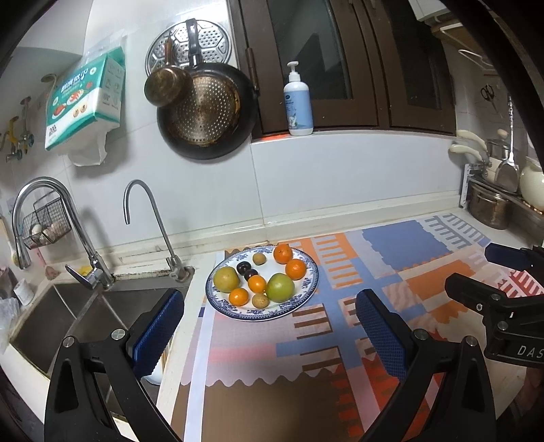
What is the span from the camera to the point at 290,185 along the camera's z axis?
49.1cm

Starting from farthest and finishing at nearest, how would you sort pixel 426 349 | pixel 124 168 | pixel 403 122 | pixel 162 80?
1. pixel 403 122
2. pixel 124 168
3. pixel 162 80
4. pixel 426 349

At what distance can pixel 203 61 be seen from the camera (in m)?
0.33

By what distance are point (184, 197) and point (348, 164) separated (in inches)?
16.31

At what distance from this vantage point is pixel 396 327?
69mm

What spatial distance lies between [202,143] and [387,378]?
51.4 cm

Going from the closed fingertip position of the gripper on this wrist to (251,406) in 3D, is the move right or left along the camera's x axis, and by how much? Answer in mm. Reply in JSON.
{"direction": "left", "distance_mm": 21}

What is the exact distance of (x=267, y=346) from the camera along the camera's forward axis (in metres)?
0.27

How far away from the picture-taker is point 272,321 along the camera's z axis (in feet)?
1.02

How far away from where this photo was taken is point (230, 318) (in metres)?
0.33

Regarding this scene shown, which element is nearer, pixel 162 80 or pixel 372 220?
pixel 162 80

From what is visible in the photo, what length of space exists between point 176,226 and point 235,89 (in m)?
0.37

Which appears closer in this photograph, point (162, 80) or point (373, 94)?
point (162, 80)

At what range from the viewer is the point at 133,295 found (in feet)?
1.41

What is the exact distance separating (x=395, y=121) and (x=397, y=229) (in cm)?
32.4

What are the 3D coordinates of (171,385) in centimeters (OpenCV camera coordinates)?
(-13.9, 22.0, 21.2)

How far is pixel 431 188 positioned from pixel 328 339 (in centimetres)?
58.4

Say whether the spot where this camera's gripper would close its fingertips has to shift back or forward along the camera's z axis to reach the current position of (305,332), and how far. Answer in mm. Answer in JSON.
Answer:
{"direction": "forward", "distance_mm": 152}

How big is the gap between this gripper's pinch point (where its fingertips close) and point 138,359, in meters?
0.09

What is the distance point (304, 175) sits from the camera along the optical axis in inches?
18.98

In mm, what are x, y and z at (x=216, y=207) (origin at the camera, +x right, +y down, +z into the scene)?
(-131, -58, 503)

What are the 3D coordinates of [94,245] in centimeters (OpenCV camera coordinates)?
(-59.3, 4.8, 52.1)

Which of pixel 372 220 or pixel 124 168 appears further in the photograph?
pixel 372 220

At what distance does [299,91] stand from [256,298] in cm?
43.7

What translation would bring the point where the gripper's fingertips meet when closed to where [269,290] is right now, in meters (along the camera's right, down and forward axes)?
(0.000, 0.062, 0.200)

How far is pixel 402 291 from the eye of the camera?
30.7 centimetres

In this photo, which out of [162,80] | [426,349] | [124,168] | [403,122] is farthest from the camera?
[403,122]
